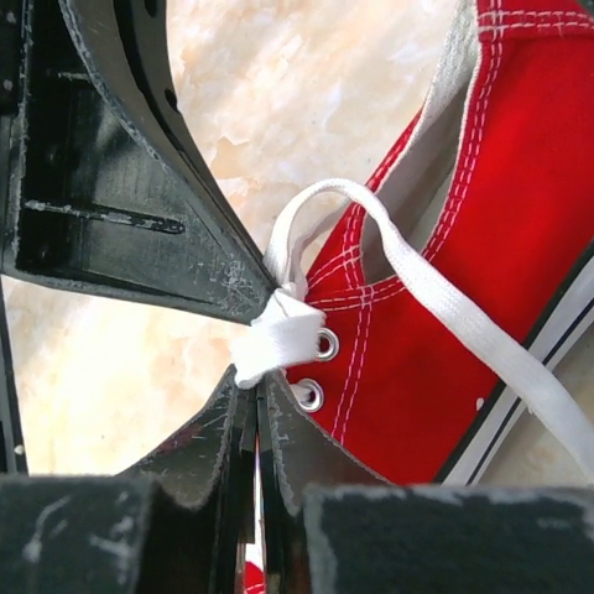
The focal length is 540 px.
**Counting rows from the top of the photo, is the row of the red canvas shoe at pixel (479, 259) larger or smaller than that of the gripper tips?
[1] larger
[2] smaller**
[2] smaller

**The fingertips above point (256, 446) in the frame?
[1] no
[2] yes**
[2] yes

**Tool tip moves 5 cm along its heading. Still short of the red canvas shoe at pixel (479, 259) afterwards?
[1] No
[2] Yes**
[1] No

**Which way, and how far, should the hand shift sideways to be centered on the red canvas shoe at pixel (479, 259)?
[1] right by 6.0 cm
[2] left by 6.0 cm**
[1] right by 6.0 cm

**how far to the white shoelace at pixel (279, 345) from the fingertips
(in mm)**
17 mm

